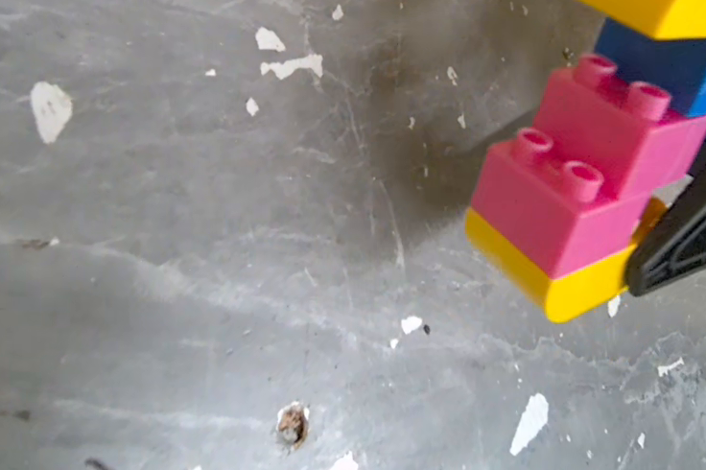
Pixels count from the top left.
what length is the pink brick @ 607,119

4.4 cm.

